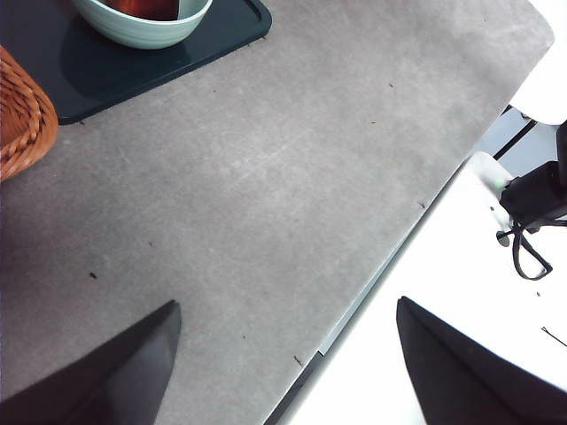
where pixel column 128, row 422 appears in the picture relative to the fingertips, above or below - below
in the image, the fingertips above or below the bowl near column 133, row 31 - below
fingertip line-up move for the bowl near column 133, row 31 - 4.8 inches to the left, 3.7 inches up
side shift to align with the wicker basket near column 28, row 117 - 6.1 inches to the left
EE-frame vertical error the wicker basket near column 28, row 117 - 1.6 inches up
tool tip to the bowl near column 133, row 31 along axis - 9.2 inches
